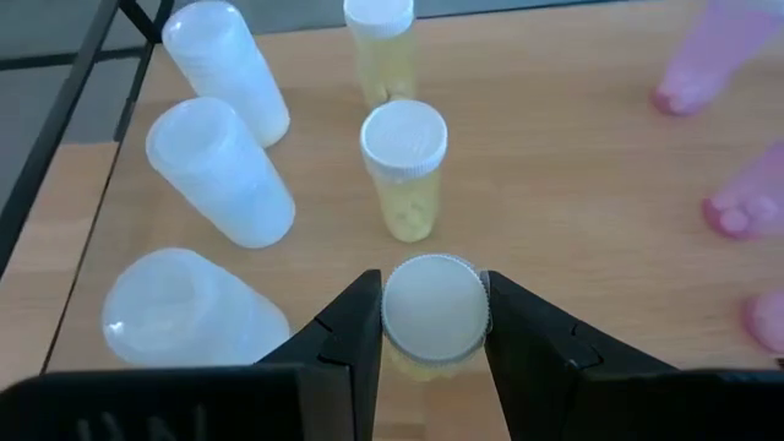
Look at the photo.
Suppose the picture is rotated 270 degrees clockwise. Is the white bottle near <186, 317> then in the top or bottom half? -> Bottom
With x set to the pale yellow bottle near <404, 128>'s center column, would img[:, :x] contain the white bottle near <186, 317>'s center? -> Yes
